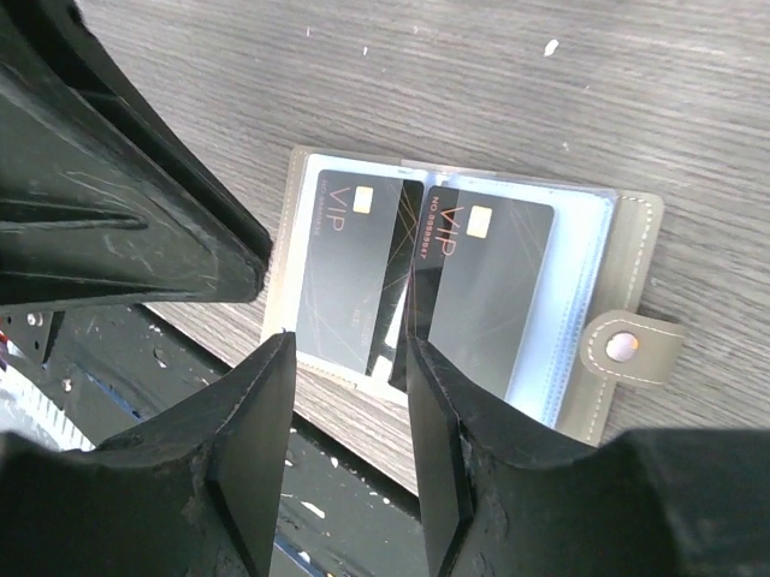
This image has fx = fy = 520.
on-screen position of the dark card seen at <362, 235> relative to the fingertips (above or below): above
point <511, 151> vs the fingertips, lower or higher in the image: higher
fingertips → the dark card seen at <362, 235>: 8.7 cm
